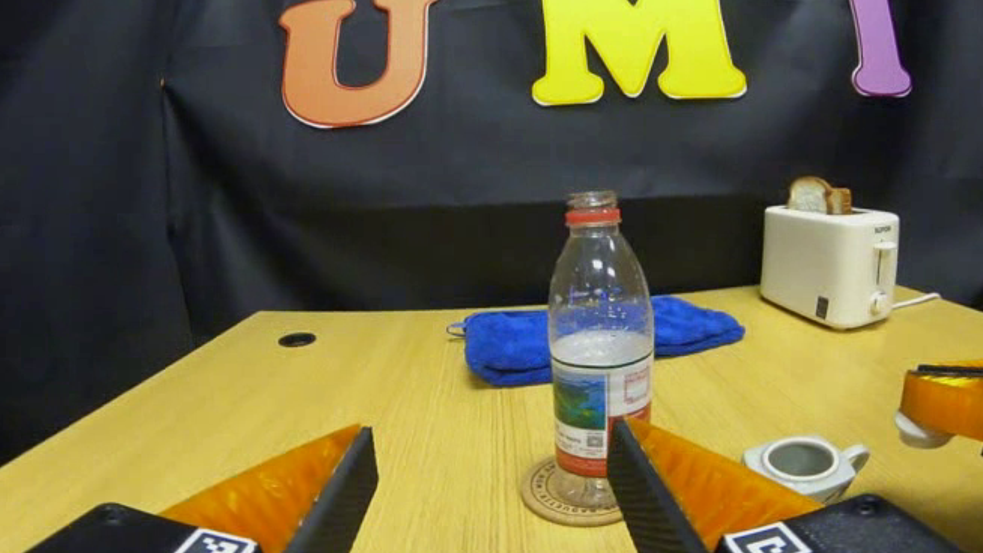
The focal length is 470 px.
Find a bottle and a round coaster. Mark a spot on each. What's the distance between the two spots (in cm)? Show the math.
Bottle: at (598, 287), depth: about 23.9 cm
Round coaster: at (579, 516), depth: about 23.7 cm
Gap across the image: about 16.3 cm
Depth gap = 23.9 - 23.7 = 0.2 cm
Distance = sqrt(gap across the image^2 + depth gap^2) = sqrt(16.3^2 + 0.2^2) = 16.3 cm
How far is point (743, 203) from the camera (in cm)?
67.9
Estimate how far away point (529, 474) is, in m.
0.289
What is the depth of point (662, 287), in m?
0.721
